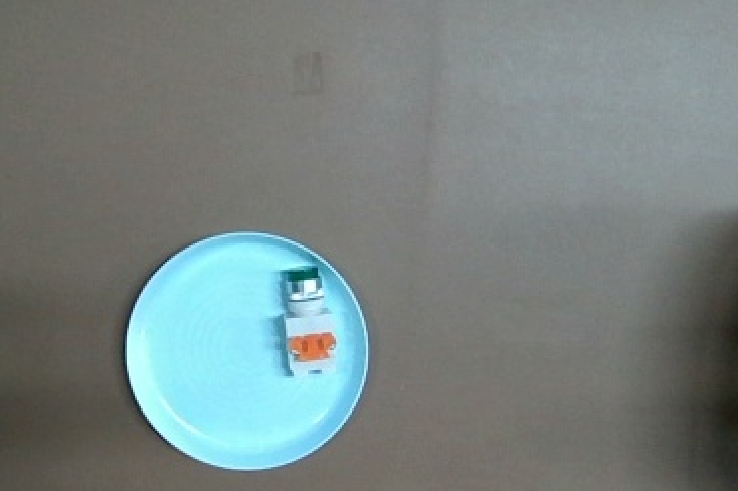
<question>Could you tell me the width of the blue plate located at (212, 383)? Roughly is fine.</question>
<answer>186 millimetres</answer>
